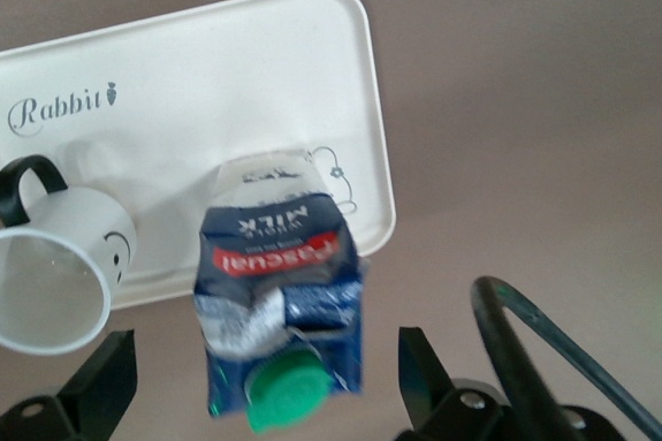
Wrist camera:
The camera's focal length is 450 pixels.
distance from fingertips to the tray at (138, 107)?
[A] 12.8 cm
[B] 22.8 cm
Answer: B
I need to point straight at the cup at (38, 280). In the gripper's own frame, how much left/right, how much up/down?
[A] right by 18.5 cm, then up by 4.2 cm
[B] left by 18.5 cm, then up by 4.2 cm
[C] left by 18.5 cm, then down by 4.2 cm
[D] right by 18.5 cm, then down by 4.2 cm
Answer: C
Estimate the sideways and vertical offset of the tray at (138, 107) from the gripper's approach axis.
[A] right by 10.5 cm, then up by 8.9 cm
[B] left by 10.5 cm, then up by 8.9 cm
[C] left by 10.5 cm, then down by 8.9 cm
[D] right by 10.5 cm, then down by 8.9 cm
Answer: B
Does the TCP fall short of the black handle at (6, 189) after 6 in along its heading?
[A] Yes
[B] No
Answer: B
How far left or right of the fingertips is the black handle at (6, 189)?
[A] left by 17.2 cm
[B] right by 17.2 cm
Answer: A
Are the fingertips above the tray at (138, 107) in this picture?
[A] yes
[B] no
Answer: B
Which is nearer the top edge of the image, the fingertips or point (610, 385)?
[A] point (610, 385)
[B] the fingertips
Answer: B
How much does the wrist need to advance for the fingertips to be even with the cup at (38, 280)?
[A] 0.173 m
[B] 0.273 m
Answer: A
